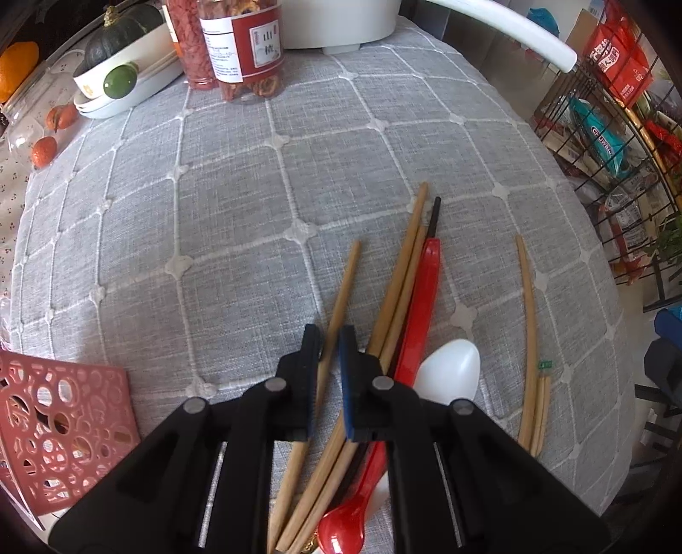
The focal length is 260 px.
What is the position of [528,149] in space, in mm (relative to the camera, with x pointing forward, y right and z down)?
(169, 181, -108)

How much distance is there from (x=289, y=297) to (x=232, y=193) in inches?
2.87

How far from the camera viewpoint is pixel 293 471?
3.90 inches

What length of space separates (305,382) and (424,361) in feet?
0.193

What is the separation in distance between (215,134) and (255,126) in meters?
0.031

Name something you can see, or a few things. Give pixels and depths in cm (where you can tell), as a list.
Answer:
- pink basket [60, 418]
- grey checked tablecloth [235, 192]: 14.7 cm
- single chopstick [341, 298]: 12.9 cm

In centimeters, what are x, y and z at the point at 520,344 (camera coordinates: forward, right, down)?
(12.2, 11.5, 4.6)

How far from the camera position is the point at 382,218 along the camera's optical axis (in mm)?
144

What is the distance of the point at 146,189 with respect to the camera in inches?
5.78

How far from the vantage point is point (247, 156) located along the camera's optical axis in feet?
0.511

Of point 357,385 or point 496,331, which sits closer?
point 357,385

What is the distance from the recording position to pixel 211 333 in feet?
0.401

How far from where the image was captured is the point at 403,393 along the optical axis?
7.3cm

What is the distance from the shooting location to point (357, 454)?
0.104 m

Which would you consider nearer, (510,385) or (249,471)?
(249,471)

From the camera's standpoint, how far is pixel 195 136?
162mm

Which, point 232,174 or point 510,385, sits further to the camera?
point 232,174

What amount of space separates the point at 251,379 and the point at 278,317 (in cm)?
3.5
